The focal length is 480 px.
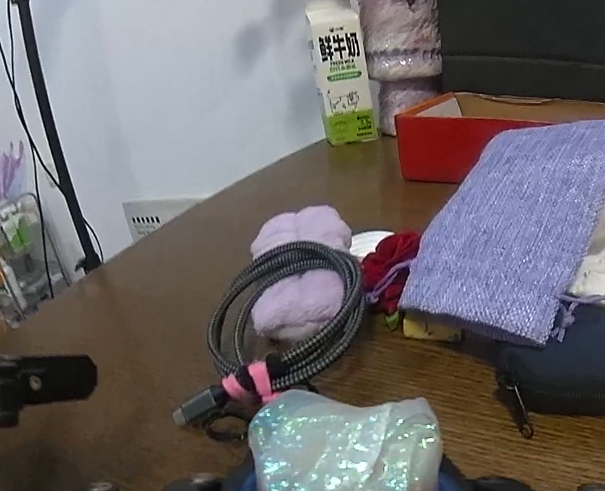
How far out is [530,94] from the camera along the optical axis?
57.6 centimetres

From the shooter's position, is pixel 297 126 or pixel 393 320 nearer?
pixel 393 320

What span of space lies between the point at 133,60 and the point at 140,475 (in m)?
1.139

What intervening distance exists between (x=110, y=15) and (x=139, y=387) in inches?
45.52

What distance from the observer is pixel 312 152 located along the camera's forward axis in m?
0.694

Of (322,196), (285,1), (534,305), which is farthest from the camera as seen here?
(285,1)

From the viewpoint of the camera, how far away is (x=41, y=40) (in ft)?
4.134

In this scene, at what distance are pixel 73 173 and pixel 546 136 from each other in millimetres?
1511

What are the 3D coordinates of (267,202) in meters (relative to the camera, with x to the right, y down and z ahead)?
(-0.037, -0.047, 0.507)

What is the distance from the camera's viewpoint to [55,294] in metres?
1.709

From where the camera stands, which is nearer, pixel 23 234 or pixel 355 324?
pixel 355 324

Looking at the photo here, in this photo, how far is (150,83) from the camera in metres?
1.101

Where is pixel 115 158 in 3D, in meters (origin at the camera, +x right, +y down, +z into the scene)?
(-0.536, -0.269, 1.288)

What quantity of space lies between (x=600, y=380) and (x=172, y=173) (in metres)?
1.154

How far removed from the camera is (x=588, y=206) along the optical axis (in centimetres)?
18.4

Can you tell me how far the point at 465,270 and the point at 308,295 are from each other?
0.080 metres

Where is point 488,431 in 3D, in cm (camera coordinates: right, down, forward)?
(7.6, 7.4, 17.2)

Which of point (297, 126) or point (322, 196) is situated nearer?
point (322, 196)

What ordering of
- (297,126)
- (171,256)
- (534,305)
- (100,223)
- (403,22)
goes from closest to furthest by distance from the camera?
(534,305), (171,256), (403,22), (297,126), (100,223)

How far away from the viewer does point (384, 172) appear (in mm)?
538

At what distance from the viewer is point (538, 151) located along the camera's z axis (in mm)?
226

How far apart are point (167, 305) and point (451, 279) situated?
205mm

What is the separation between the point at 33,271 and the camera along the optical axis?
163.6 centimetres
